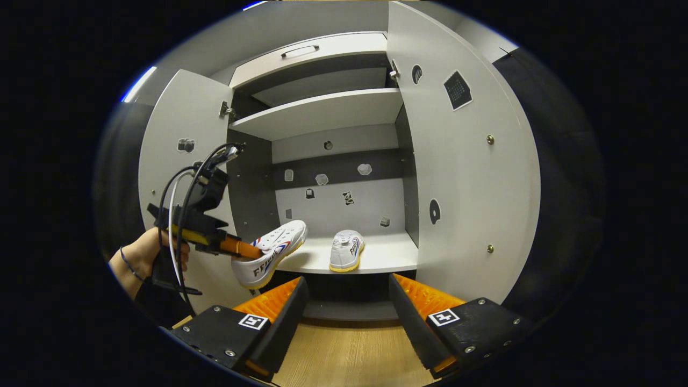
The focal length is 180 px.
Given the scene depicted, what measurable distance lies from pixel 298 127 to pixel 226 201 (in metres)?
0.371

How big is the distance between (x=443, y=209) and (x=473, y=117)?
0.149m

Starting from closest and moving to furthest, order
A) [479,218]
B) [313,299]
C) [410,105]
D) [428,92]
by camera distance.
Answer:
[479,218] → [428,92] → [410,105] → [313,299]

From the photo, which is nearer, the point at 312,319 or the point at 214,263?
the point at 214,263

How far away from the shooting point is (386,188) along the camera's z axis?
0.613 metres

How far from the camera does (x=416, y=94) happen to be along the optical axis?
0.720ft

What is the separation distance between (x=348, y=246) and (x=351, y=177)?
1.088 ft

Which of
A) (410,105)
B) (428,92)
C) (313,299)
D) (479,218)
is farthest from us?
(313,299)

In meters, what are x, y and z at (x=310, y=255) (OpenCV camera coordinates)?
(-0.100, 0.190, 0.463)

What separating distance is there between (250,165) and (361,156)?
40.5 centimetres

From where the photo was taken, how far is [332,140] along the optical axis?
2.048ft

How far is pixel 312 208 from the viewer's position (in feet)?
2.165

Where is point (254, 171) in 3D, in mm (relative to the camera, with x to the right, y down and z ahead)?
(-324, -108, 544)

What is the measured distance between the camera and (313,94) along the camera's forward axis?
568mm

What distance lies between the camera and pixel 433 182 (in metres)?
0.239

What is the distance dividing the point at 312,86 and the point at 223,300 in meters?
0.838

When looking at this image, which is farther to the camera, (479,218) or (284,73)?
(284,73)

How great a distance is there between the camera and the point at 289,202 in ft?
2.196

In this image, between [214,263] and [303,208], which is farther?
[303,208]

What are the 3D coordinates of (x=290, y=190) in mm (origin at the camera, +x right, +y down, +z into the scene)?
(-220, -33, 664)

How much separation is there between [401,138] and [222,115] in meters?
0.577

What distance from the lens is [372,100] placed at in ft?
1.260

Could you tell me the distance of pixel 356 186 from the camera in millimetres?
628
